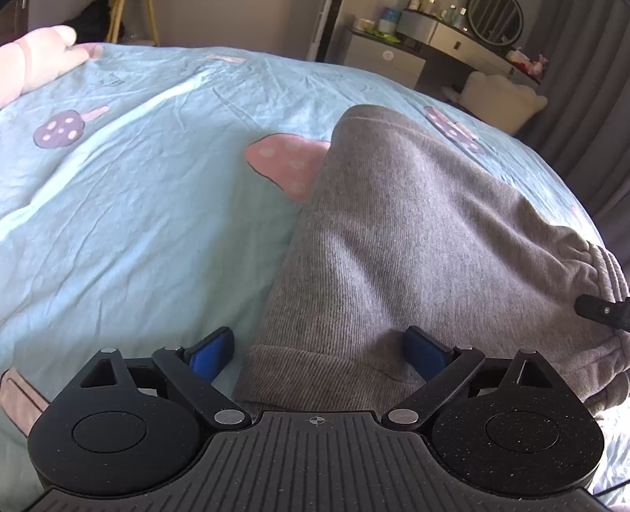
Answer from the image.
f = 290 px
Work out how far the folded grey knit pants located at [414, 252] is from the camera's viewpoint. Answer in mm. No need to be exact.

162 millimetres

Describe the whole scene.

A grey knit garment lies folded on a bed with a light blue cover printed with mushrooms, and black gripper jaws with blue pads are in the foreground. Another dark gripper tip is at the garment's right end. Behind the bed are a vanity with a round mirror, a pale padded chair and grey curtains.

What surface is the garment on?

A bed with a light blue, mushroom-patterned cover

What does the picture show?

A robot gripper is over a bed with a folded grey knit garment lying on it.

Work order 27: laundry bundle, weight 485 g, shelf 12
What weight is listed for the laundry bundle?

485 g

